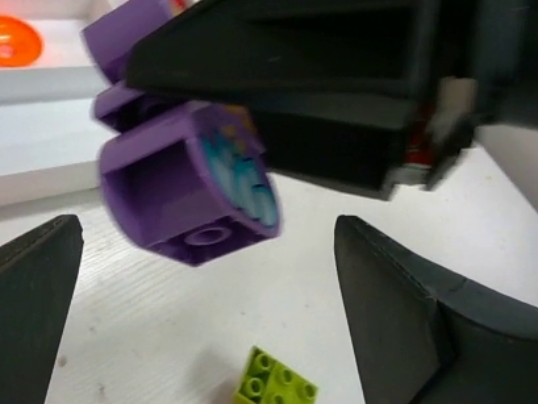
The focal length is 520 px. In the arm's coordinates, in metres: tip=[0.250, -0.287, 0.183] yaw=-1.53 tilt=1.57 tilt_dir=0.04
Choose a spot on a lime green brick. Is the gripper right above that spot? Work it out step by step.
Lime green brick: pixel (274, 396)
Spot straight below the gripper: (214, 226)
Offset right in the image ≈ 0.101 m
Offset up in the image ≈ -0.001 m
Image right, in the arm's axes = (cos(yaw), sin(yaw)) = (cos(-1.53), sin(-1.53)) = (0.041, -0.999)
Image up, in the arm's axes = (-sin(yaw), cos(yaw)) = (0.999, 0.041)
Move = offset right × image right + offset up × image up = 0.101 × (0.041, -0.999) + (-0.001) × (0.999, 0.041) = (0.003, -0.101) m
Goal = tip + move = (0.250, -0.287) + (0.003, -0.101) = (0.253, -0.388) m
Length of the move = √(0.003² + (-0.101)²) = 0.101 m
Lined up (within 0.02 m)? 0.101 ≥ 0.02, so no
